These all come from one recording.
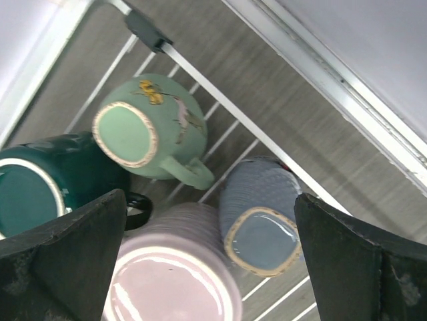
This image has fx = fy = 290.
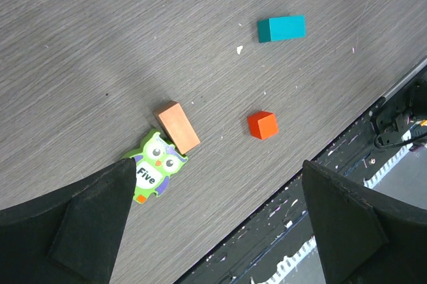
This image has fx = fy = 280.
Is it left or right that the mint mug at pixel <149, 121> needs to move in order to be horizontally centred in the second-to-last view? right
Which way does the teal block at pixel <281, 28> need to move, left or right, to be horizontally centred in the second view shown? left
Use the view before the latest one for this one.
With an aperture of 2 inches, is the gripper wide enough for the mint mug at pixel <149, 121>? No.
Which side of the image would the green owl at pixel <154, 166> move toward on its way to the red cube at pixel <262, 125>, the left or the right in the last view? right
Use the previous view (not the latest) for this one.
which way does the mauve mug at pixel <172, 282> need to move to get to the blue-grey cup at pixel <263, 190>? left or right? right
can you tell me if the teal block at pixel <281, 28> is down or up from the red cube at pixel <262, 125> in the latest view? up
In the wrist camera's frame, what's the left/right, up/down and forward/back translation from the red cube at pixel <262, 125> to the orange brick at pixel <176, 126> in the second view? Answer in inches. left 3.7, down 0.1, back 1.7
